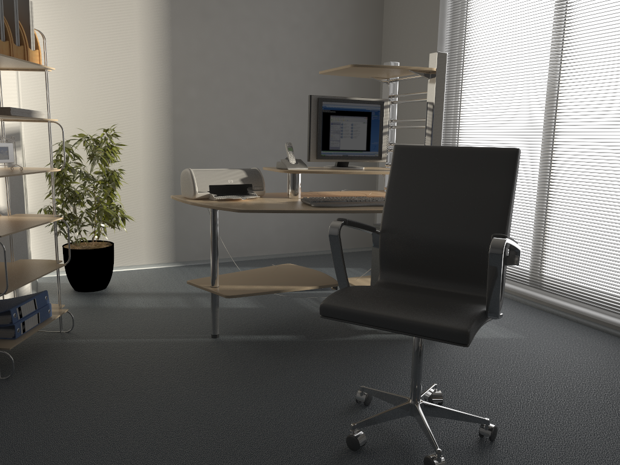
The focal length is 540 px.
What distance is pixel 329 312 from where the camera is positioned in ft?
5.71

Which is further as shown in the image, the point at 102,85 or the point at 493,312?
the point at 102,85

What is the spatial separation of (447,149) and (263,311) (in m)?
1.71

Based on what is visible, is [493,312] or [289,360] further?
[289,360]

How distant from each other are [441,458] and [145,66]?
3.54 meters

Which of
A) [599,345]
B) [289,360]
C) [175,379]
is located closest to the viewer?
[175,379]

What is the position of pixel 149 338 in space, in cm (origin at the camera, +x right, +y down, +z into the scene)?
(-85, 56, 285)

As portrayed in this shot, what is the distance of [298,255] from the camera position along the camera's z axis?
494 centimetres

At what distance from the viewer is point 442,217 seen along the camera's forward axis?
2.03 metres

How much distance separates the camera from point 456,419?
1949 millimetres

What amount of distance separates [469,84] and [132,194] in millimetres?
2742

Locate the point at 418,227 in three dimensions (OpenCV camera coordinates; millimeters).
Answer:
(418, -17, 2067)

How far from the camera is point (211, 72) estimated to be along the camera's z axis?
4344mm

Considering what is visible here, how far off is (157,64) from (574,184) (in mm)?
3103

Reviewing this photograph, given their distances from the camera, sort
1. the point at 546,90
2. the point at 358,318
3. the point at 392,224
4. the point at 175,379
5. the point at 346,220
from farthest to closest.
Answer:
the point at 546,90
the point at 175,379
the point at 392,224
the point at 346,220
the point at 358,318

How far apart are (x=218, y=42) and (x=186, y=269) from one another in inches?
72.9

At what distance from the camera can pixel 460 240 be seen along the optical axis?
1987 mm

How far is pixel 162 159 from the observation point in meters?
4.28

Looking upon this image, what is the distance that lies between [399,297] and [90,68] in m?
3.22

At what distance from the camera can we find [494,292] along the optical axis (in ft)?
5.42

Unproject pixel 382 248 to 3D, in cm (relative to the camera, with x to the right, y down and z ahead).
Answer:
(29, 6, 215)

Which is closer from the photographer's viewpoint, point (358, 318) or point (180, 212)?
point (358, 318)

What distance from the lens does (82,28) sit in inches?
153
